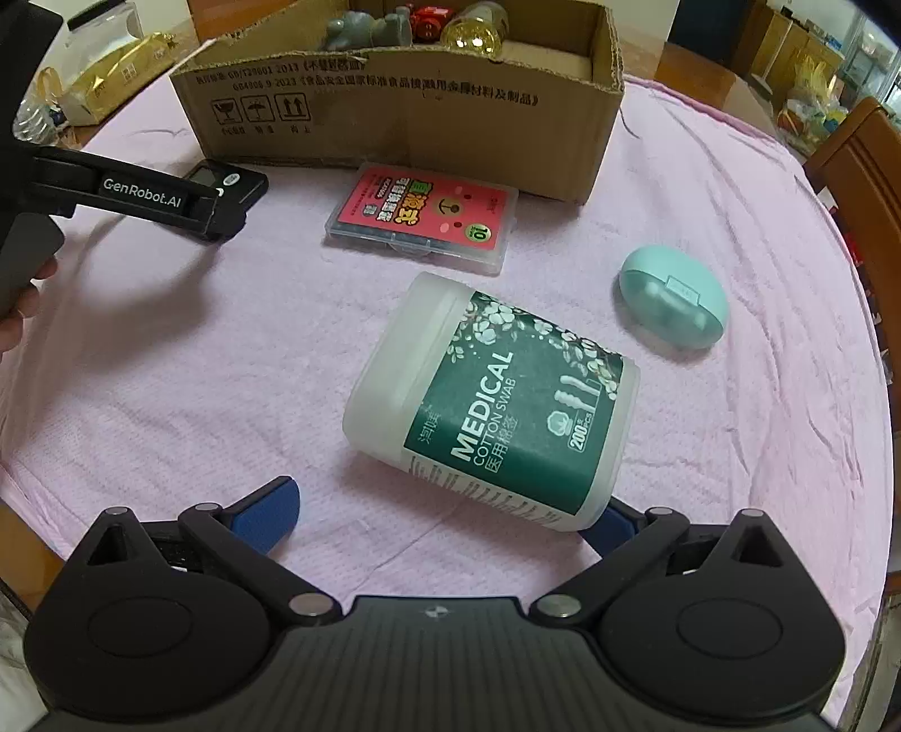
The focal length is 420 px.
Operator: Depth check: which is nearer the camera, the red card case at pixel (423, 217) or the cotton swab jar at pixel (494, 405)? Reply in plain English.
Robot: Of the red card case at pixel (423, 217) and the cotton swab jar at pixel (494, 405), the camera is closer to the cotton swab jar.
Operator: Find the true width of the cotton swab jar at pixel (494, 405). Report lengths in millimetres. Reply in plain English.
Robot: The true width of the cotton swab jar at pixel (494, 405) is 80 mm.
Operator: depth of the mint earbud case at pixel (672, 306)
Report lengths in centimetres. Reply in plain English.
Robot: Along the camera's viewing axis, the mint earbud case at pixel (672, 306) is 16.2 cm out.
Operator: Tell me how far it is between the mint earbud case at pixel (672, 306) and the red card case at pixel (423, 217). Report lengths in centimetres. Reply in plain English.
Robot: The distance separating the mint earbud case at pixel (672, 306) and the red card case at pixel (423, 217) is roughly 12.2 cm.
